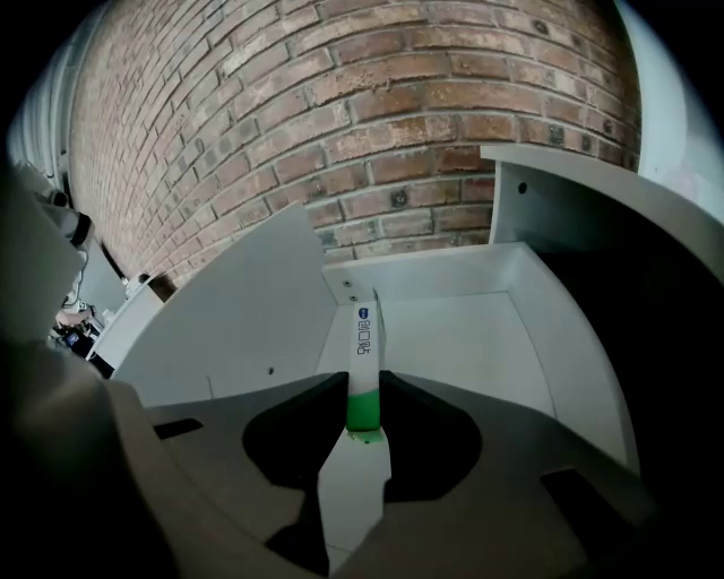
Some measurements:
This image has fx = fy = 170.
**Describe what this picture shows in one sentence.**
A gripper holds a slim white and green item over an open white drawer or box, with a brick wall behind it.

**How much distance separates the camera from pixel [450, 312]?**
228 mm

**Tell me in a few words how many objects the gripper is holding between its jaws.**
Just one

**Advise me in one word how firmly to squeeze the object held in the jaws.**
Gently

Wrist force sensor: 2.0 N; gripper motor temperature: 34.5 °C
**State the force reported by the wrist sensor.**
The wrist sensor reports a force of 2.0 N.

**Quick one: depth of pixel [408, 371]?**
192 mm

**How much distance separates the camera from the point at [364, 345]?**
120 mm

